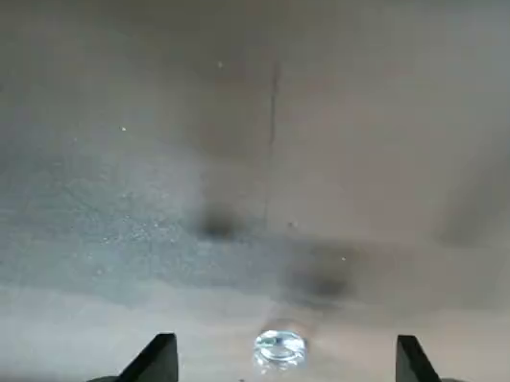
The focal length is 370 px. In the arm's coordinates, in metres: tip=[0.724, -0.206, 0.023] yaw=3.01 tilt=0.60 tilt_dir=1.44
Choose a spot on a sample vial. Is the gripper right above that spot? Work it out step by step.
Sample vial: pixel (279, 347)
Spot straight below the gripper: (291, 295)
Error right in the image ≈ -0.008 m
Error up in the image ≈ -0.043 m
Image right, in the arm's axes = (cos(yaw), sin(yaw)) = (cos(3.01), sin(3.01)) = (-0.991, 0.131)
Image up, in the arm's axes = (-sin(yaw), cos(yaw)) = (-0.131, -0.991)
Move = error right × image right + error up × image up = -0.008 × (-0.991, 0.131) + (-0.043) × (-0.131, -0.991) = (0.014, 0.042) m
Goal = tip + move = (0.724, -0.206) + (0.014, 0.042) = (0.738, -0.164) m
Distance to move = √(0.014² + 0.042²) = 0.044 m
Lined up (within 0.02 m)? 0.044 ≥ 0.02, so no
